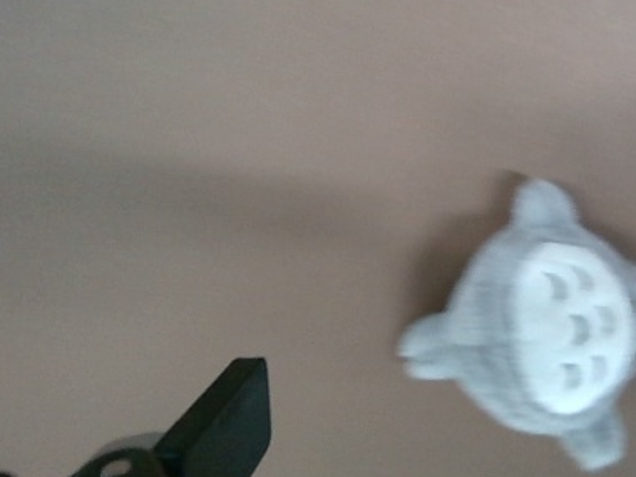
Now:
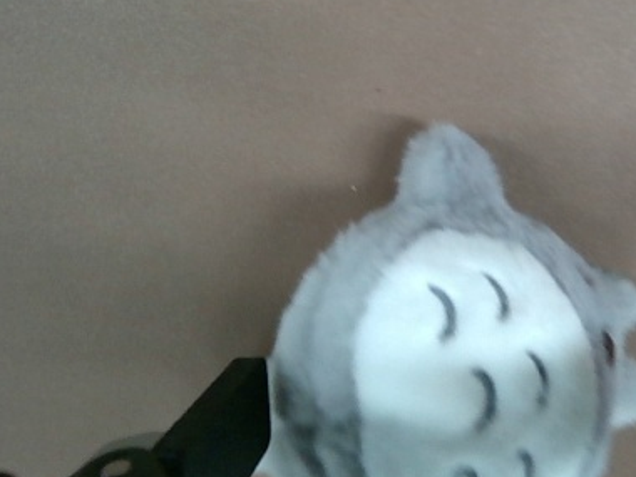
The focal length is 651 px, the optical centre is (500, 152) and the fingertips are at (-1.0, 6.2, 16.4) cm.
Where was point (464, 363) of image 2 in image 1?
[569, 312]
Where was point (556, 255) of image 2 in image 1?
[608, 254]
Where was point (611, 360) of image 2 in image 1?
[634, 311]
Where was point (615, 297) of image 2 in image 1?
[634, 276]
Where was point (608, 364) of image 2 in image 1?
out of view
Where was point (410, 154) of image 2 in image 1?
[521, 197]
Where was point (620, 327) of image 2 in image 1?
out of view
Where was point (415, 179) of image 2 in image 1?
[528, 213]
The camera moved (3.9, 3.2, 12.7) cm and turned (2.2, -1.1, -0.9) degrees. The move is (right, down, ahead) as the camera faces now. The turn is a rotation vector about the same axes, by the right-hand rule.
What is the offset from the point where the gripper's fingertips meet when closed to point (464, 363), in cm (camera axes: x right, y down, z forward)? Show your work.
Same point in image 1: (569, 312)
Lens distortion: small
With the camera's turn undone = (569, 312) rotated by (-2.2, 1.1, 0.9) degrees = (580, 340)
Disparity in x = 580 − 464 = 116 px
Pixels from centre = 580 − 500 = 80 px
Depth = (focal length × move right − pixels from centre × move ahead) ÷ disparity = (651 × 3.9 − 80 × 12.7) ÷ 116 = (2538.9 − 1016) ÷ 116 = 1522.9 ÷ 116 = 13.1 cm
Right of the camera = (x − centre x) × depth ÷ focal length = (464 − 500) × 13.1 ÷ 651 = -0.7 cm
Down from the camera = (y − centre y) × depth ÷ focal length = (363 − 152) × 13.1 ÷ 651 = 4.2 cm
From the fingertips = (right, down, depth) − fingertips = (-0.7, 4.2, 13.1) − (-1.0, 6.2, 16.4) = (0.3, -2.0, -3.3) cm
Would the fingertips close on that exact spot? no
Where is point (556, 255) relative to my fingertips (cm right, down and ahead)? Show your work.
Same point in image 1: (608, 254)
Lens distortion: small
With the camera's turn undone = (608, 254) rotated by (-2.2, 1.1, 0.9) degrees = (620, 282)
Disparity in x = 620 − 556 = 64 px
Pixels from centre = 620 − 500 = 120 px
Depth = (focal length × move right − pixels from centre × move ahead) ÷ disparity = (651 × 3.9 − 120 × 12.7) ÷ 64 = (2538.9 − 1524) ÷ 64 = 1014.9 ÷ 64 = 15.9 cm
Right of the camera = (x − centre x) × depth ÷ focal length = (556 − 500) × 15.9 ÷ 651 = 1.4 cm
Down from the camera = (y − centre y) × depth ÷ focal length = (255 − 152) × 15.9 ÷ 651 = 2.5 cm
From the fingertips = (right, down, depth) − fingertips = (1.4, 2.5, 15.9) − (-1.0, 6.2, 16.4) = (2.4, -3.7, -0.5) cm
Would the fingertips close on that exact spot? no
